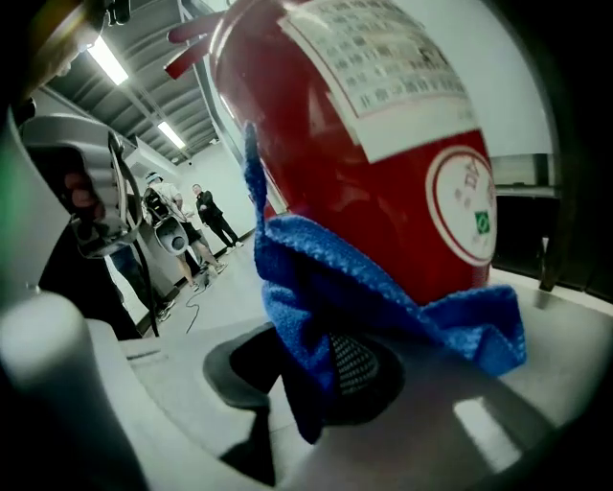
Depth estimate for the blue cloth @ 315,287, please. 0.3 ft
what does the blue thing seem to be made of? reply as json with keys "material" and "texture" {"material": "fabric, maybe microfiber or terry", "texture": "soft and fuzzy"}
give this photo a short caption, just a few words fire extinguisher and blue cloth up close
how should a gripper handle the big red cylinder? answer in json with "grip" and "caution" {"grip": "hold the body firmly and keep it upright", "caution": "it's likely heavy and pressurized, so don't drop it or squeeze the levers at the top"}
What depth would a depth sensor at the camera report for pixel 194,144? 9.7 ft
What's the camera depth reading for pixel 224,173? 11.5 ft
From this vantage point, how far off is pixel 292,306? 0.3 ft
